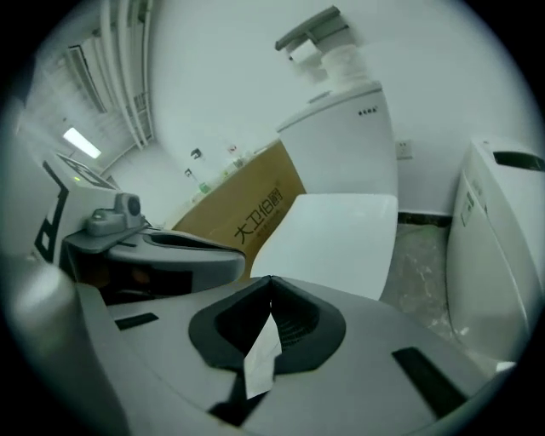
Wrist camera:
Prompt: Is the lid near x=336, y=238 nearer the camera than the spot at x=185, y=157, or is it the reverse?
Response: The lid near x=336, y=238.

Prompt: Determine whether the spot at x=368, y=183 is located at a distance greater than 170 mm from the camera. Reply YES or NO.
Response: YES.

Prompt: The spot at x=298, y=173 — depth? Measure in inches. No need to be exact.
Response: Around 20 in.

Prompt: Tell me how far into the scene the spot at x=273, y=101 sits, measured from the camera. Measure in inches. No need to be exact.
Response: Around 22 in.

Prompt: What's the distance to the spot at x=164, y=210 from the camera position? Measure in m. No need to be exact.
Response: Around 2.73 m.

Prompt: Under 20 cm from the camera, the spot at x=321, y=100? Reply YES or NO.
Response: NO.

